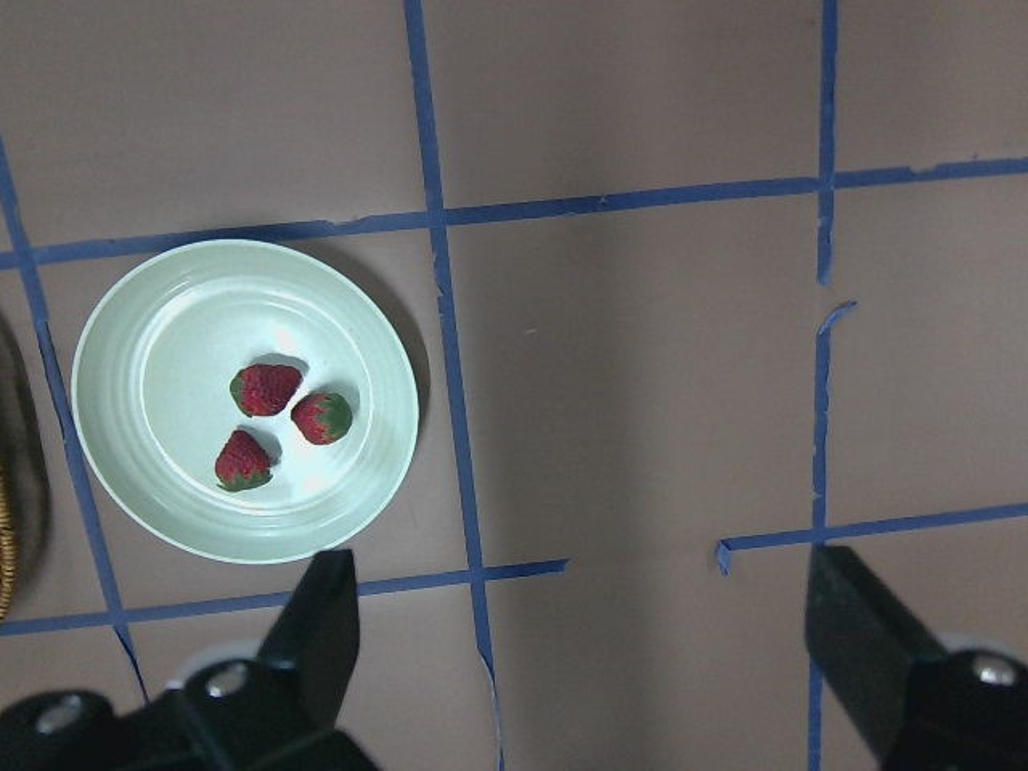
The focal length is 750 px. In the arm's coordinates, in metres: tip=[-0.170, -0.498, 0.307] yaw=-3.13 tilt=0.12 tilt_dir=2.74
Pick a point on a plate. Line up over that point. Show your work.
Plate: pixel (161, 323)
Where the gripper would land: (500, 318)
Gap right in the picture ≈ -0.199 m
Gap up in the picture ≈ 0.005 m
Picture right, in the arm's axes = (cos(yaw), sin(yaw)) = (cos(-3.13), sin(-3.13)) = (-1.000, -0.012)
Picture up, in the arm's axes = (-sin(yaw), cos(yaw)) = (0.012, -1.000)
Move = gap right * picture right + gap up * picture up = -0.199 * (-1.000, -0.012) + 0.005 * (0.012, -1.000) = (0.199, -0.003) m
New position = tip + move = (-0.170, -0.498) + (0.199, -0.003) = (0.029, -0.501) m
Distance to move = sqrt(0.199^2 + (-0.003)^2) = 0.199 m
Lined up before the move (within 0.02 m)? 0.199 >= 0.02, so no
